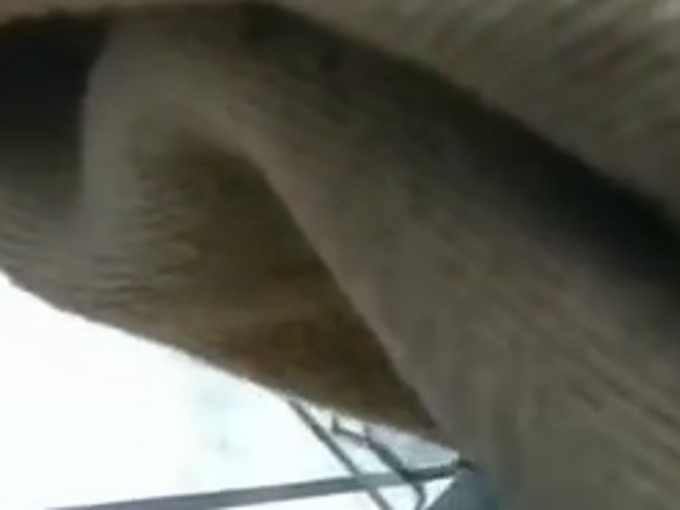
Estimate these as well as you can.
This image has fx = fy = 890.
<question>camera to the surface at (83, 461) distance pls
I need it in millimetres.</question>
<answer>2789 millimetres or so.</answer>
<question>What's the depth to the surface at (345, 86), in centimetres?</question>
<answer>About 6.5 centimetres from the camera.</answer>
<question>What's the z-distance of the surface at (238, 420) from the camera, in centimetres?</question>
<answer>It's 348.8 centimetres away.</answer>
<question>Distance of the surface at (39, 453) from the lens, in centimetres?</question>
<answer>I'd say 272.3 centimetres.</answer>
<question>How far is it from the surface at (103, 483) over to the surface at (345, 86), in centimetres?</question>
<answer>My estimate is 285.0 centimetres.</answer>
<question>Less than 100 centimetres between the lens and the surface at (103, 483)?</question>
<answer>no</answer>
